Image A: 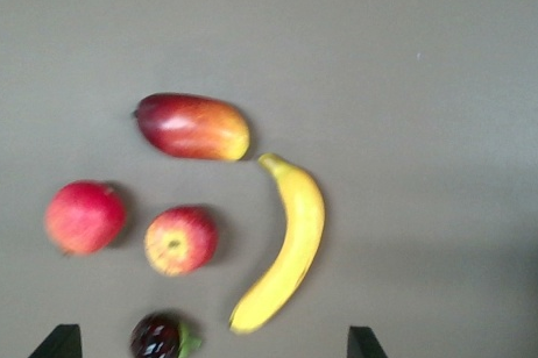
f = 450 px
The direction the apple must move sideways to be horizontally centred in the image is right.
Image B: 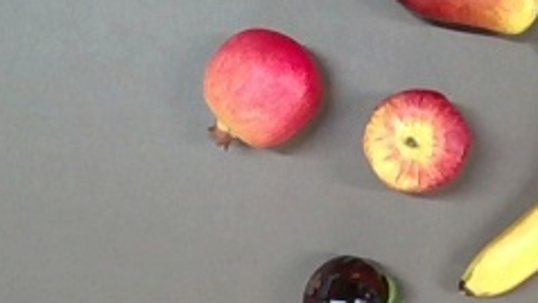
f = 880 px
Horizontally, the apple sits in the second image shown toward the right.
